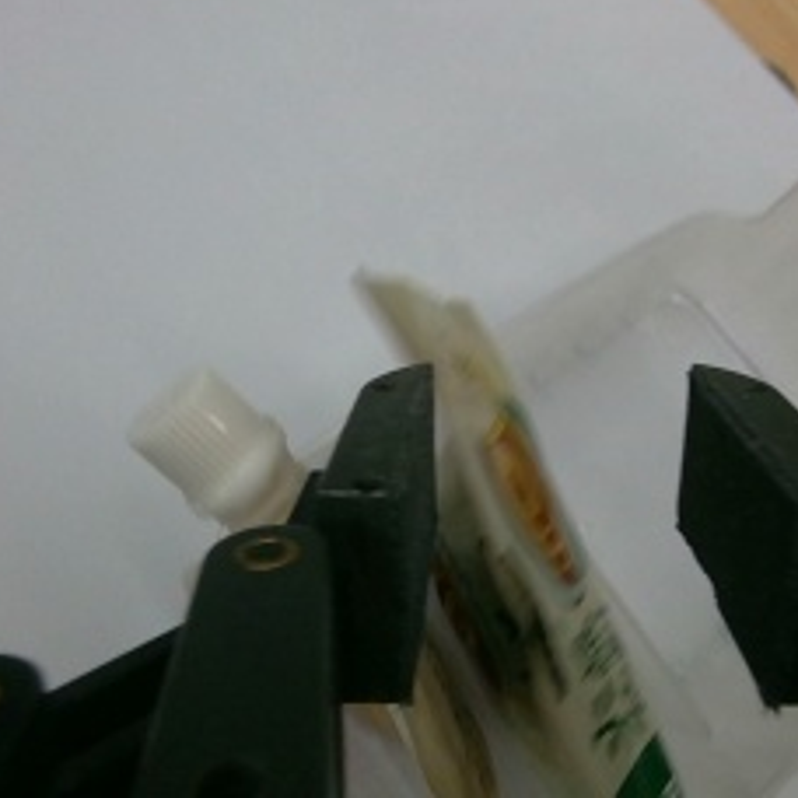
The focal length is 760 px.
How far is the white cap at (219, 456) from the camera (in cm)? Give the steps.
Actual size ~ 1.6 cm
Endpoints: (183, 492), (261, 417)
Size in the image = sqrt((261 - 183)**2 + (492 - 417)**2) = 108 px
Distance = focal length * actual size / size in the image = 760 * 1.6 / 108 = 11.3 cm
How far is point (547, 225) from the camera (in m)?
0.333
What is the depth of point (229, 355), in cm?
29.0
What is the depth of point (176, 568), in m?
0.259
